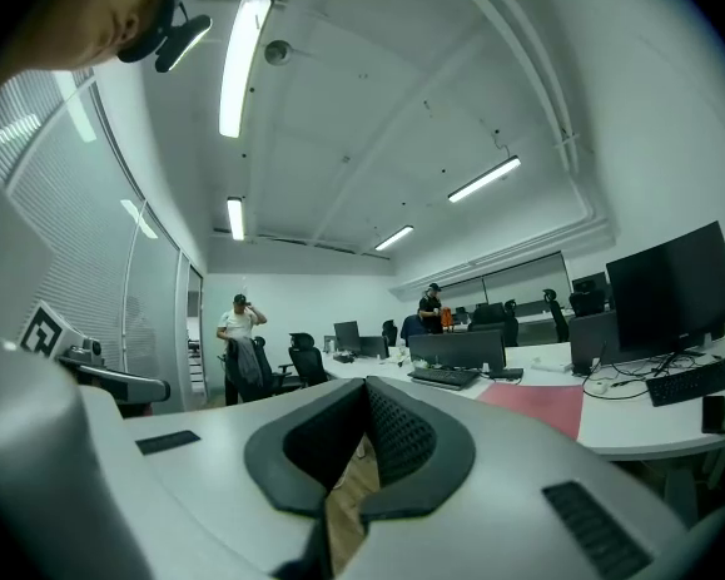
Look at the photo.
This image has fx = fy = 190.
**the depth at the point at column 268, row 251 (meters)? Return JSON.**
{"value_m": 4.324}

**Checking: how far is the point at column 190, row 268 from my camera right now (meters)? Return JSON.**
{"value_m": 2.636}

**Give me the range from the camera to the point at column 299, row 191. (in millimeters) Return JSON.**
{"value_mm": 3135}

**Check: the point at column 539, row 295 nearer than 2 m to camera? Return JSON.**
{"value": false}

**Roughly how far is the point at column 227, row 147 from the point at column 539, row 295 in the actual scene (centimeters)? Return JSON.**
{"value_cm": 586.2}

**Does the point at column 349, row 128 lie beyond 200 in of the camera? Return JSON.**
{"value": false}

